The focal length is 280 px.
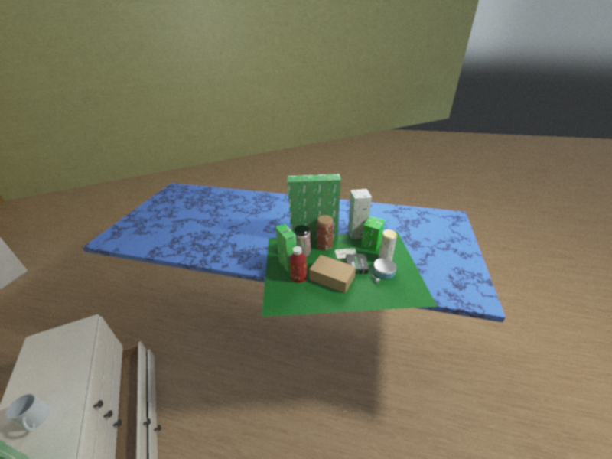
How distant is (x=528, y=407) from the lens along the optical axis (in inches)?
55.98

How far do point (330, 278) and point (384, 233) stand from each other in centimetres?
27.2

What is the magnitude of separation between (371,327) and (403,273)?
33.72 inches

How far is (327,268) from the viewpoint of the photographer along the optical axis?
1.050 m

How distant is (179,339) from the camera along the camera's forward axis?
178.4cm

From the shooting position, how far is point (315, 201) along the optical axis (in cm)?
114.7

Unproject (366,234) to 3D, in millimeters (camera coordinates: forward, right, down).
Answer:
(1180, 252, 21)

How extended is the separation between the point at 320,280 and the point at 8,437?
1.201 metres

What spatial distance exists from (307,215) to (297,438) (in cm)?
105.6

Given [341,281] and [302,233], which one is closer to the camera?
[341,281]

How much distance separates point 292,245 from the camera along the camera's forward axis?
3.417 ft

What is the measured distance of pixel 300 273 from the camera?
3.415 feet

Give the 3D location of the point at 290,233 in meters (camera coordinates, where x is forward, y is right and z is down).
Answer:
(1.031, -0.057, 0.015)

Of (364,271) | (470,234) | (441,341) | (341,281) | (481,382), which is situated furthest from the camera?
(441,341)

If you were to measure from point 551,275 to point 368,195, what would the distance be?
1925 mm

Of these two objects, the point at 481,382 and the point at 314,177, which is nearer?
the point at 314,177

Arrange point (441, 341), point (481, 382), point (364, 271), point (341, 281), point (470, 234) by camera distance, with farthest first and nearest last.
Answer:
point (441, 341), point (481, 382), point (470, 234), point (364, 271), point (341, 281)

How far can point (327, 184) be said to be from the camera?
1105 millimetres

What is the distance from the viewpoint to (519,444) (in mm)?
1301

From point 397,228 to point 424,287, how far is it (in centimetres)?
36.9

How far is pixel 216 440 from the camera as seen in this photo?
134.3 cm

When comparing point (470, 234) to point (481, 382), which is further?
point (481, 382)

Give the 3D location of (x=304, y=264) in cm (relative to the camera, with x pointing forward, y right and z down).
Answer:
(103.2, -0.4, 12.6)
